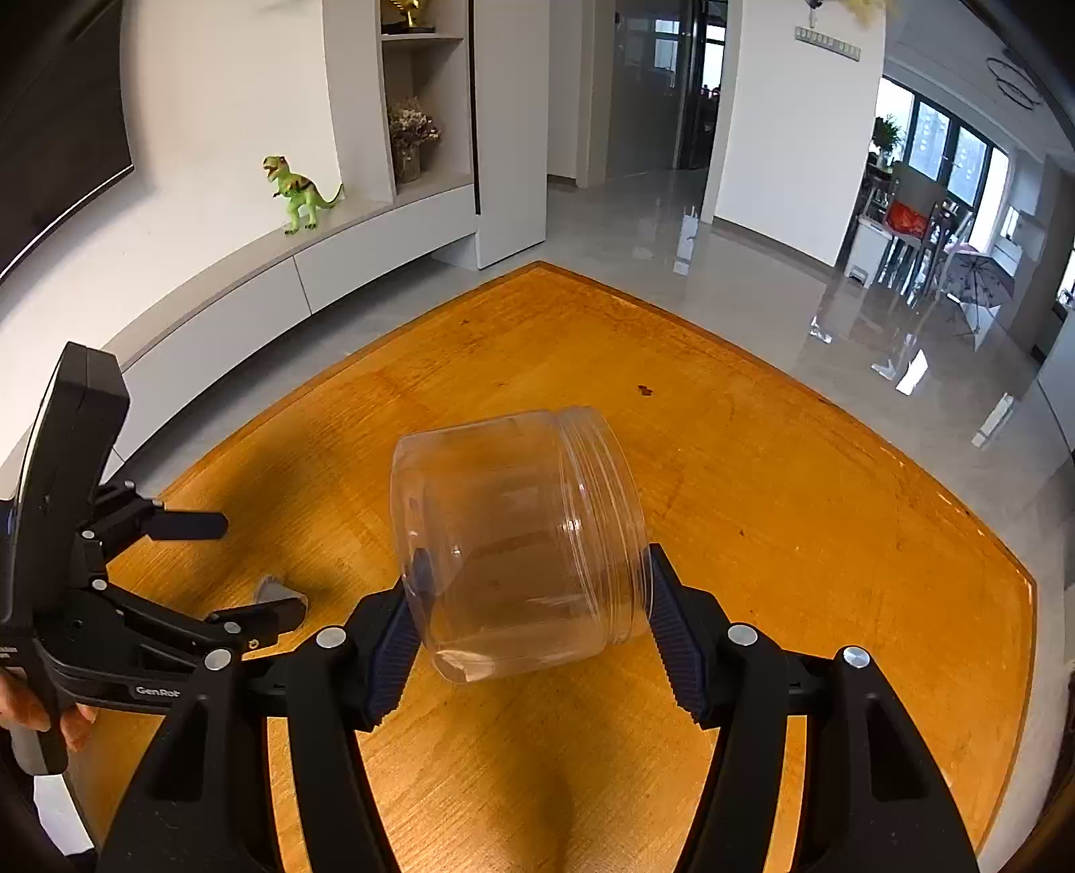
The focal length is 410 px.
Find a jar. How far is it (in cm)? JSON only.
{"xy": [517, 516], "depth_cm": 11.3}
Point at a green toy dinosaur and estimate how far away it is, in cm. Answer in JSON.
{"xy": [300, 192], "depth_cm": 79.2}
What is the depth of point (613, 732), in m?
0.17
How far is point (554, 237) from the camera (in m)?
1.64
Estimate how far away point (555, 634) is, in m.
0.11
